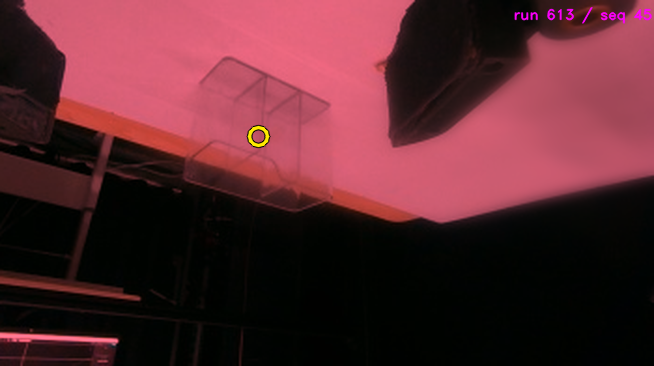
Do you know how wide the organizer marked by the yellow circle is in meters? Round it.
0.13 metres
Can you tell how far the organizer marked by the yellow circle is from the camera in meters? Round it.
0.34 metres
